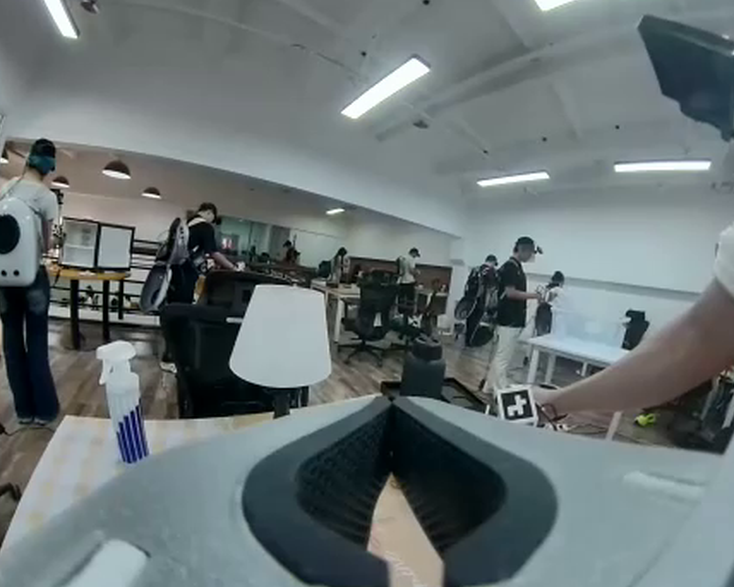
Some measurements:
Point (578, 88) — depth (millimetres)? 1790 mm.
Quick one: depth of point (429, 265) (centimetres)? 549.7 cm.
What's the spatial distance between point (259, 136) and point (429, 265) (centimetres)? 402.7 cm.
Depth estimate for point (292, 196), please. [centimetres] 478.7 cm.
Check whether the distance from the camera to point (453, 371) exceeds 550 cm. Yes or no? No.
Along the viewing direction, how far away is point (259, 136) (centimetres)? 299.5 cm.
